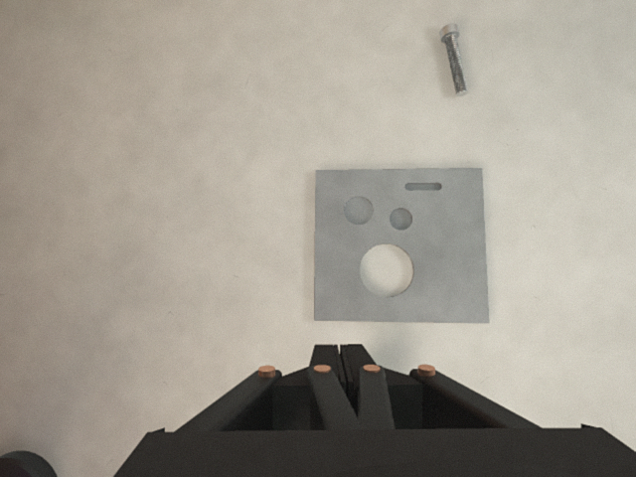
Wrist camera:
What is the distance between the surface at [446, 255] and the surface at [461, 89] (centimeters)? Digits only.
16.5
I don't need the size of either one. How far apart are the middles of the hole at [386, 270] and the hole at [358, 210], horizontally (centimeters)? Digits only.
6.4
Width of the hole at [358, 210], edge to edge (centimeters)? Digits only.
2.9
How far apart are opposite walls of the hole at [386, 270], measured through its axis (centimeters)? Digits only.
5.2
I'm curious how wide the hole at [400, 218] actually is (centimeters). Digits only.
2.2
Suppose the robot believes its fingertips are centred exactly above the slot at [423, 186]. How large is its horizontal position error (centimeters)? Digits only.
15.0
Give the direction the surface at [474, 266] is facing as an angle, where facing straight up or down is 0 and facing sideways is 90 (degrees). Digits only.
0
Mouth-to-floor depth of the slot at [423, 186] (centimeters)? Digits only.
0.6
